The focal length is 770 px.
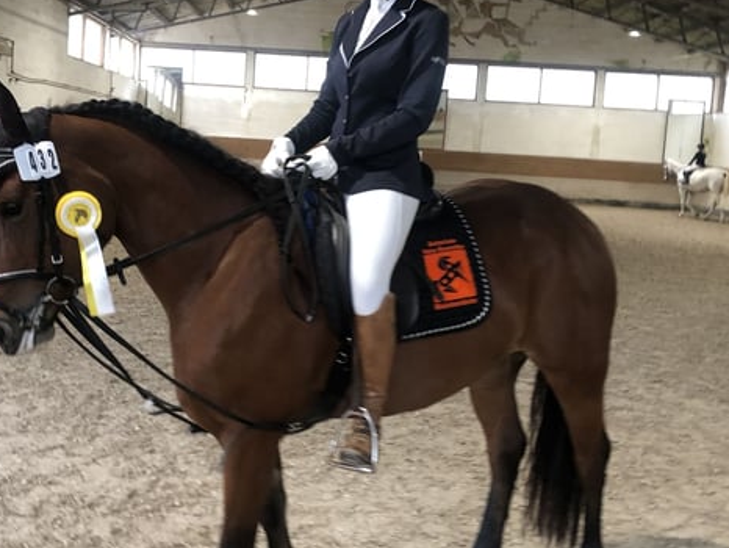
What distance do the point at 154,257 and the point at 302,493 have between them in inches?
71.1

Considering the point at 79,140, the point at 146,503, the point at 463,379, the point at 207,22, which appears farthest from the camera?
the point at 207,22

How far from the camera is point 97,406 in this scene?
173 inches

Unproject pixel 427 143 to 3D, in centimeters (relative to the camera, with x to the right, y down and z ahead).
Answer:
(200, -424, 2513)

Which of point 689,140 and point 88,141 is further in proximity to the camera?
point 689,140

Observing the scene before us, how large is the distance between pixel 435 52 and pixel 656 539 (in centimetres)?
227

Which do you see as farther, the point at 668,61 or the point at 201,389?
the point at 668,61

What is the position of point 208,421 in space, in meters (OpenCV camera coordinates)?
(-0.45, 0.42, 2.17)

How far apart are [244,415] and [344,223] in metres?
0.62

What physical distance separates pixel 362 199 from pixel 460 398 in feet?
10.5

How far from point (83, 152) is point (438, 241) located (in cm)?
115

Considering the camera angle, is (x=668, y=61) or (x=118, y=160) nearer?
(x=118, y=160)

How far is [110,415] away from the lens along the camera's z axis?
4.27 meters

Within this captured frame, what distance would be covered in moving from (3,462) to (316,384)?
2.08 meters

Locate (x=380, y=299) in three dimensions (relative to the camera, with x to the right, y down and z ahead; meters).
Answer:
(0.04, 0.07, 2.21)

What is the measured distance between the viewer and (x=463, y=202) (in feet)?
9.36

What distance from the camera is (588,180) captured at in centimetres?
2588

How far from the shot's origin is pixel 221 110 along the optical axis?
80.8ft

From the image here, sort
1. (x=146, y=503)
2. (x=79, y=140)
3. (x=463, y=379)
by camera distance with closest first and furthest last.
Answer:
1. (x=79, y=140)
2. (x=463, y=379)
3. (x=146, y=503)

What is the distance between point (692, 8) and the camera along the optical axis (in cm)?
2198

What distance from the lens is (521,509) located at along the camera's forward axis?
3.52m

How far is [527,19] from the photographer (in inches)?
965

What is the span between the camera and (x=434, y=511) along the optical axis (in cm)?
347
